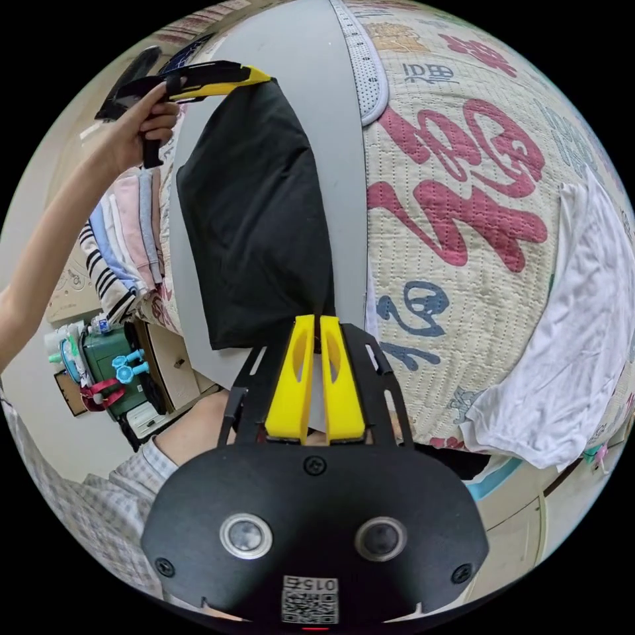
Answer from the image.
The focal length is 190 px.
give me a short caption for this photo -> Folding a black cloth with two yellow-tipped grippers.
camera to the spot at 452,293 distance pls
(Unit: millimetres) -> ~215 mm
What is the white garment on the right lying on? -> the patterned quilt
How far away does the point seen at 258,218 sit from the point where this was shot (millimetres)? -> ~263 mm
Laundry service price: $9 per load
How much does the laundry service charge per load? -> It charges $9 per load.
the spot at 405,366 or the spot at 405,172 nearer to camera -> The spot at 405,172
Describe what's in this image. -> A fisheye view of two yellow-tipped grippers, one held in a person's hand, holding a folded black cloth over a grey board, with a patterned quilt and a white garment to the right.
